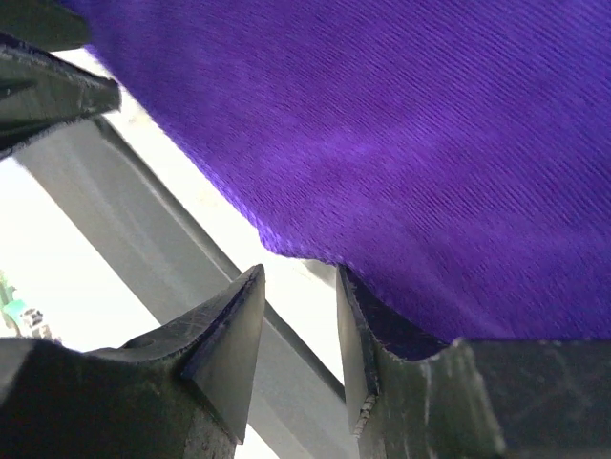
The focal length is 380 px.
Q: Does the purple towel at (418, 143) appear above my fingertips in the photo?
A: yes
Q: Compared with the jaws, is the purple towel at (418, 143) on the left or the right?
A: right
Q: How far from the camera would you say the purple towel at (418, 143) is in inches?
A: approximately 4.1in
